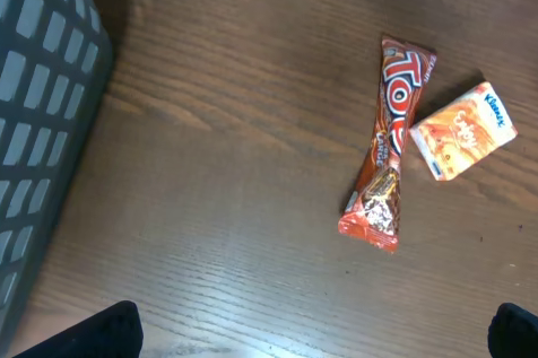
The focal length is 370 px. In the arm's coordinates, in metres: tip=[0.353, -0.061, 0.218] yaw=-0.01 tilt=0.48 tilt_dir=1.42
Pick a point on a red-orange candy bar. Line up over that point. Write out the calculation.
Red-orange candy bar: pixel (370, 219)
Spot straight below the gripper: (293, 236)
Gap right in the image ≈ 0.062 m
Gap up in the image ≈ 0.016 m
Image right, in the arm's axes = (cos(yaw), sin(yaw)) = (cos(-0.01), sin(-0.01)) = (1.000, -0.010)
Image up, in the arm's axes = (-sin(yaw), cos(yaw)) = (0.010, 1.000)
Move = gap right · image right + gap up · image up = 0.062 · (1.000, -0.010) + 0.016 · (0.010, 1.000) = (0.062, 0.015) m
New position = tip + move = (0.353, -0.061) + (0.062, 0.015) = (0.415, -0.046) m
Length of the move = √(0.062² + 0.015²) = 0.064 m
Lined up before moving (within 0.02 m)? 0.064 ≥ 0.02, so no
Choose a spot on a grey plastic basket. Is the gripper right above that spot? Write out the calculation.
Grey plastic basket: pixel (31, 52)
Spot straight below the gripper: (293, 236)
Gap right in the image ≈ -0.150 m
Gap up in the image ≈ 0.114 m
Image right, in the arm's axes = (cos(yaw), sin(yaw)) = (cos(-0.01), sin(-0.01)) = (1.000, -0.010)
Image up, in the arm's axes = (-sin(yaw), cos(yaw)) = (0.010, 1.000)
Move = gap right · image right + gap up · image up = -0.150 · (1.000, -0.010) + 0.114 · (0.010, 1.000) = (-0.149, 0.116) m
New position = tip + move = (0.353, -0.061) + (-0.149, 0.116) = (0.204, 0.055) m
Length of the move = √((-0.149)² + 0.116²) = 0.189 m
Lined up (within 0.02 m)? 0.189 ≥ 0.02, so no
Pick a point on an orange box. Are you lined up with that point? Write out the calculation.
Orange box: pixel (458, 136)
Spot straight below the gripper: (293, 236)
Gap right in the image ≈ 0.133 m
Gap up in the image ≈ 0.085 m
Image right, in the arm's axes = (cos(yaw), sin(yaw)) = (cos(-0.01), sin(-0.01)) = (1.000, -0.010)
Image up, in the arm's axes = (-sin(yaw), cos(yaw)) = (0.010, 1.000)
Move = gap right · image right + gap up · image up = 0.133 · (1.000, -0.010) + 0.085 · (0.010, 1.000) = (0.134, 0.084) m
New position = tip + move = (0.353, -0.061) + (0.134, 0.084) = (0.487, 0.023) m
Length of the move = √(0.134² + 0.084²) = 0.158 m
Lined up (within 0.02 m)? 0.158 ≥ 0.02, so no
